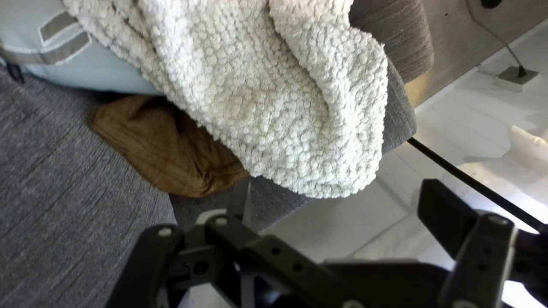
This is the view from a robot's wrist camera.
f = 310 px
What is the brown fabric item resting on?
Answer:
The brown fabric item is resting on the dark grey upholstery.
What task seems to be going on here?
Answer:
Possibly tidying or picking up fabric items
Given the spot seen at (158, 149) and the surface at (531, 138), return the one farther from the camera.
Answer:
Out of the spot seen at (158, 149) and the surface at (531, 138), the one further from the camera is the surface at (531, 138).
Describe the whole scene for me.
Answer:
The camera looks at dark grey upholstered furniture with a chunky cream throw draped over it, and a crumpled brown fabric item and a pale blue-grey item lie nearby. Black mechanical gripper parts are at the bottom of the view. A light floor with a thin cable is visible on the right.
Is the surface at (177, 84) less than 20cm out from the lens?
Answer:
no
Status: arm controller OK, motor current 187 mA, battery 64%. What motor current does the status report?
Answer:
The reported motor current is 187 mA.
